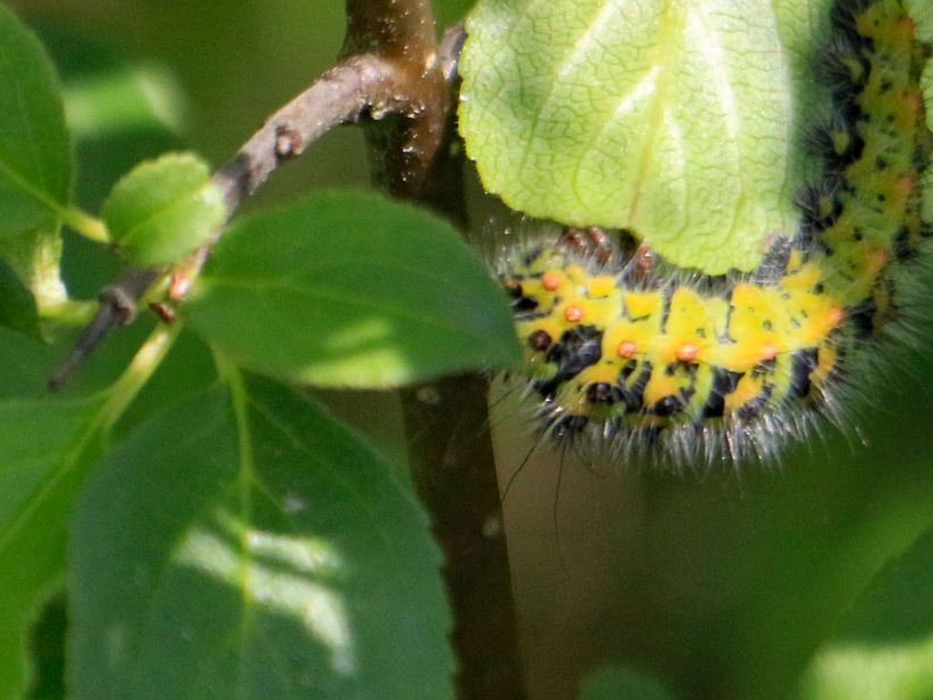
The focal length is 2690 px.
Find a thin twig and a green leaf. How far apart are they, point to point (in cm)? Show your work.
Thin twig: at (243, 178), depth ≈ 15.4 cm
Green leaf: at (660, 43), depth ≈ 15.7 cm
Gap across the image ≈ 2.5 cm
Depth gap = 15.7 - 15.4 = 0.3 cm
Straight-line distance = √(gap across the image² + depth gap²) = √(2.5² + 0.3²) = 2.5 cm
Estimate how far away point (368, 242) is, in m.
0.148
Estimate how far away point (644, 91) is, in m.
0.157
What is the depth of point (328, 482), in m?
0.153
